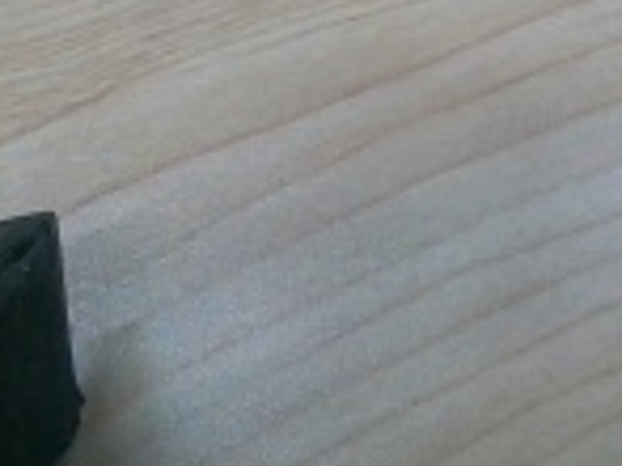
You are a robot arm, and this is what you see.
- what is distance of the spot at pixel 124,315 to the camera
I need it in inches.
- The z-distance from the camera to the spot at pixel 124,315 is 4.7 in.
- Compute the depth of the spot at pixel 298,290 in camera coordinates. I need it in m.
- The z-distance from the camera to the spot at pixel 298,290 is 0.120 m.
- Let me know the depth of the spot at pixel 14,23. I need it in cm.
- The distance between the lens and the spot at pixel 14,23 is 14.1 cm.
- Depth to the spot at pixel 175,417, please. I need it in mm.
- The camera sees the spot at pixel 175,417 at a depth of 113 mm.
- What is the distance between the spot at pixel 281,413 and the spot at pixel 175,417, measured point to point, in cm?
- Taking depth into account, the spot at pixel 281,413 and the spot at pixel 175,417 are 1.3 cm apart.
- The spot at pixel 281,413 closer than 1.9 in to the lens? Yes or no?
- no
